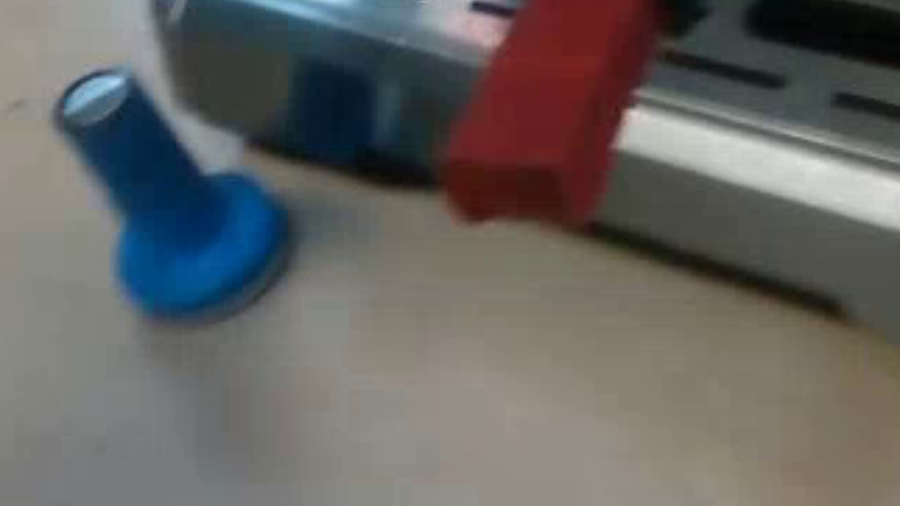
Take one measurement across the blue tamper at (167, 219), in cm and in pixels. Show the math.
Real size ≈ 7.1 cm
Edge pixels: (59, 128), (256, 294)
Size in pixels = √((256 - 59)² + (294 - 128)²) = 258 px
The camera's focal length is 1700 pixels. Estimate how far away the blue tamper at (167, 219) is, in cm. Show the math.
Distance = focal length · real size / size in pixels = 1700 · 7.1 / 258 = 46.8 cm
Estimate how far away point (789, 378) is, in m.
0.418
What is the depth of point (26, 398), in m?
0.488
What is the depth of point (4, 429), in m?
0.483
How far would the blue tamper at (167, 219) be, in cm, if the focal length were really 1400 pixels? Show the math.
Distance = focal length · real size / size in pixels = 1400 · 7.1 / 258 = 38.5 cm
